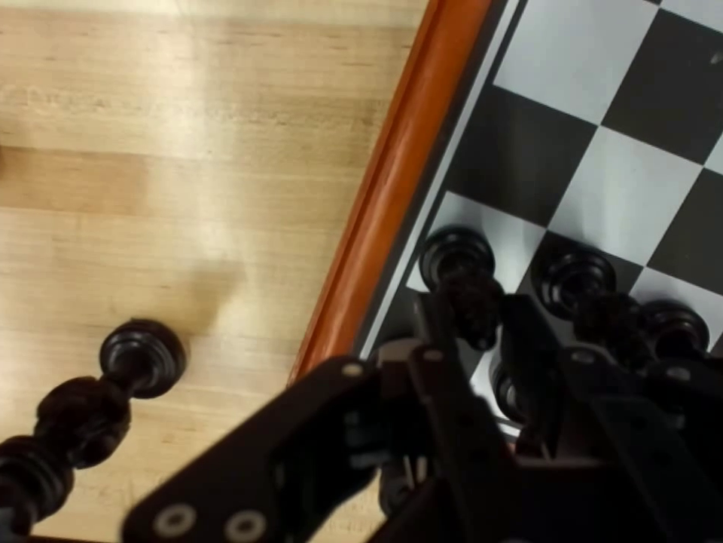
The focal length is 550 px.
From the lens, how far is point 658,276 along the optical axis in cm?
20.1

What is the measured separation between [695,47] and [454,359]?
0.451 feet

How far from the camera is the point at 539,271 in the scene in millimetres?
203

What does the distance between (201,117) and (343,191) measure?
6.2 centimetres

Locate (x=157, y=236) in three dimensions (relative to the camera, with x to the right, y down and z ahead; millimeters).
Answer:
(-86, -15, 236)

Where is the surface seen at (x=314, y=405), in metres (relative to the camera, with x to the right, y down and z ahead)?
(-0.009, 0.026, 0.107)

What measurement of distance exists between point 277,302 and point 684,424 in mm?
165

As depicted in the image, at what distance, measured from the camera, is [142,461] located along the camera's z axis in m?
0.275

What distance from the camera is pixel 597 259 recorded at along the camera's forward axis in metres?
0.194

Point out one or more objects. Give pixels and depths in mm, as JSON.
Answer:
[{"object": "table", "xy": [273, 114], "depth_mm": 215}, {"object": "chess board", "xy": [623, 197], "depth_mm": 193}]

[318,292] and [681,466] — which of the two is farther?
[318,292]

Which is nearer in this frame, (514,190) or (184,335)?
(514,190)

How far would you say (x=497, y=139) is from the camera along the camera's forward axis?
7.56 inches

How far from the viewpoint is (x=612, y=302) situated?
16.4 centimetres

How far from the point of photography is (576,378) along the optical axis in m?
0.117

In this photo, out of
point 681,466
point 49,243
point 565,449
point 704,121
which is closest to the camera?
point 681,466

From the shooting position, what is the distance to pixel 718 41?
0.175 metres

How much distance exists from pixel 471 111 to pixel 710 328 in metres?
0.122
